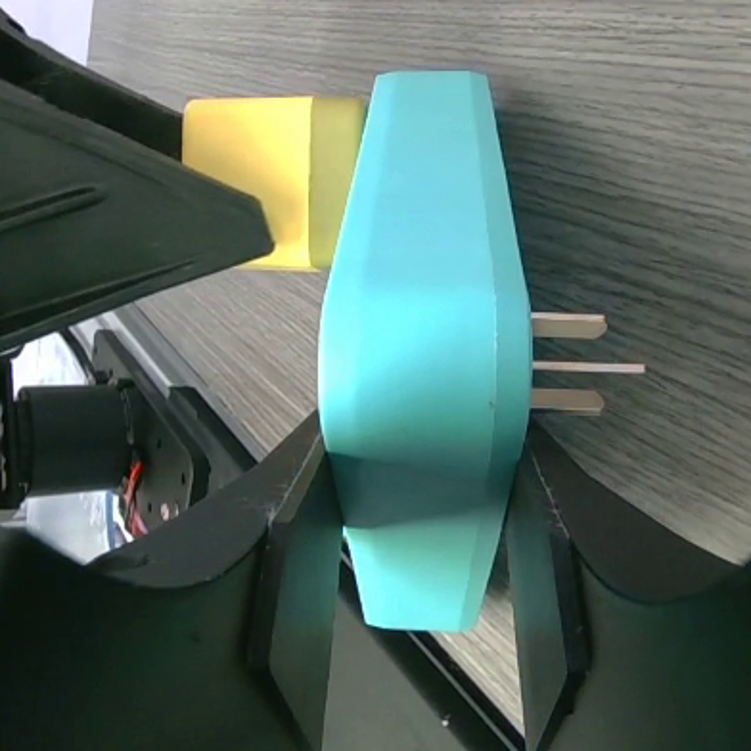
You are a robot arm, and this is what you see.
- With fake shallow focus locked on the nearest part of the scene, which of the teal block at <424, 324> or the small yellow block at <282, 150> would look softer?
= the small yellow block
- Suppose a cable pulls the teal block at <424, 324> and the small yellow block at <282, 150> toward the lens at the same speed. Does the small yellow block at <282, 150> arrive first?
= no
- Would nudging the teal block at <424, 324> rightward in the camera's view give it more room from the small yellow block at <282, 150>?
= yes
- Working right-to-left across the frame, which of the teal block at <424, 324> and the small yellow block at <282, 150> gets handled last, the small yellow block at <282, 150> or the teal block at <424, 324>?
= the small yellow block
